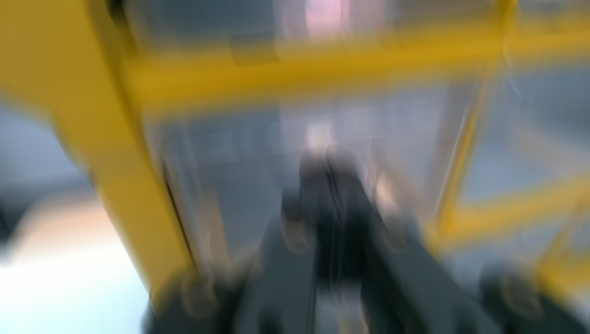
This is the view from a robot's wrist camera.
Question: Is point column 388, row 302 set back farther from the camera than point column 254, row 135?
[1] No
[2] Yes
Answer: [1]

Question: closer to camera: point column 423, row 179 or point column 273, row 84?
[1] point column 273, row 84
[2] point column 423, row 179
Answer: [1]

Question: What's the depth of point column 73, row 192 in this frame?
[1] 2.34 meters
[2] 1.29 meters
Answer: [2]

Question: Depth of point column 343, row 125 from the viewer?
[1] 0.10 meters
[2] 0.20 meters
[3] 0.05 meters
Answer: [1]

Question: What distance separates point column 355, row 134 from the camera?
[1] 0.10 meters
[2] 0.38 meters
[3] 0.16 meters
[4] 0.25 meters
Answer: [1]

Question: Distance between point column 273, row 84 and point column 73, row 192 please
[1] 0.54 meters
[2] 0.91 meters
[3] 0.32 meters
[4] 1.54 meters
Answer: [4]

